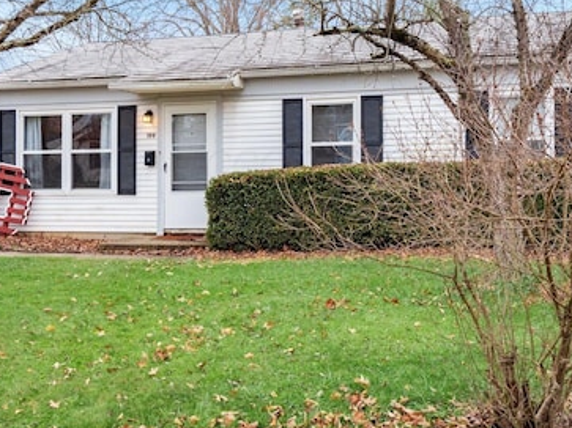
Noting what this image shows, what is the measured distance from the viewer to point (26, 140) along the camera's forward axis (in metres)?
11.4

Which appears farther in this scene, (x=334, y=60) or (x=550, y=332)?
(x=334, y=60)

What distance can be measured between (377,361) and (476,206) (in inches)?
84.6

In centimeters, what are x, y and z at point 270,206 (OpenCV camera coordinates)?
(-23, -12, 947)

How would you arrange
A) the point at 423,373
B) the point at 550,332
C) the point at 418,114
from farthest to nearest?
the point at 418,114 > the point at 423,373 > the point at 550,332

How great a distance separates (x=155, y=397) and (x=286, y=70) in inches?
273

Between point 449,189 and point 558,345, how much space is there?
886 mm

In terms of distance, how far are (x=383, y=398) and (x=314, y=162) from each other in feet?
21.5

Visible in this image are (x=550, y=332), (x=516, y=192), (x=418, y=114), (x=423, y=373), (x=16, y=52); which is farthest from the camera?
(x=418, y=114)

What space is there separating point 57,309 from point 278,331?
2261mm

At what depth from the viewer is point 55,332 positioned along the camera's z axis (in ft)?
17.7

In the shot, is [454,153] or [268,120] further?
[268,120]

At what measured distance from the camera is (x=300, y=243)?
9.35m

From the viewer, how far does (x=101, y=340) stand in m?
5.20

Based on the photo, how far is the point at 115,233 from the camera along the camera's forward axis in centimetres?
1116

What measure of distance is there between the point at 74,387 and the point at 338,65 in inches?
270

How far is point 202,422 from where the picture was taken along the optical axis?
379 centimetres

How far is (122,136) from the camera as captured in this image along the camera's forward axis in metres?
11.0

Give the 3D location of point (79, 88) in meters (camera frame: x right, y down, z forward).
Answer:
(-3.67, -2.24, 11.08)

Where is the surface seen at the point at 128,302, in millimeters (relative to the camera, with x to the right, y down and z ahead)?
(-1566, 875, 6372)

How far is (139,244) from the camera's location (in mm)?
10066

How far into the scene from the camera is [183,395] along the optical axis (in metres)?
4.11

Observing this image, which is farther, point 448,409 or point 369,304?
point 369,304
